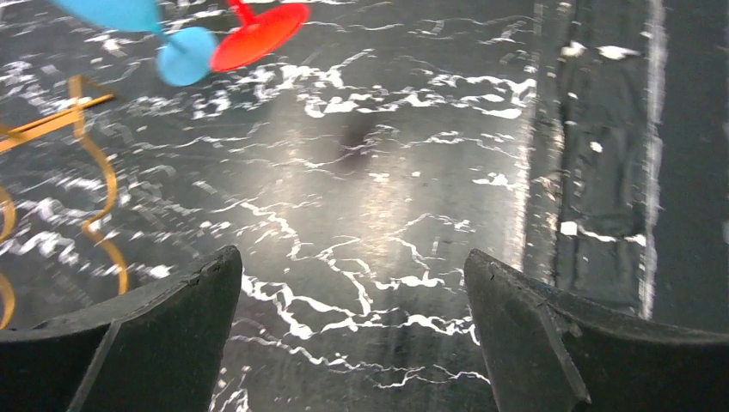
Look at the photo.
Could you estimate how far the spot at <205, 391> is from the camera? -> 11.5 cm
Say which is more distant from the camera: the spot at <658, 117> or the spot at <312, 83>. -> the spot at <312, 83>
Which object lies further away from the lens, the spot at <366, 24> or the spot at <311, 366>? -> the spot at <366, 24>
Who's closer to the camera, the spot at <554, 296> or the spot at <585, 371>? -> the spot at <585, 371>
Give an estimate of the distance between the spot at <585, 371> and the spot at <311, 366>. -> 29.8 cm
